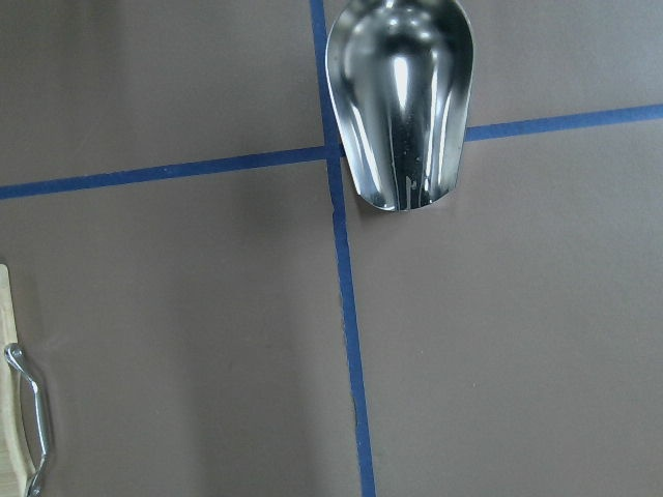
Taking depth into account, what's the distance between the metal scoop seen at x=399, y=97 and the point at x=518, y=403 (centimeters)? 23.3 cm
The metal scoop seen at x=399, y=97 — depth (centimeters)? 32.2 cm
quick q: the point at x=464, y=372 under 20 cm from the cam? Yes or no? no
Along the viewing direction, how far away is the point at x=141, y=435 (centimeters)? 36.4 cm
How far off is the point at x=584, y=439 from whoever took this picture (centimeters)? 34.5 cm
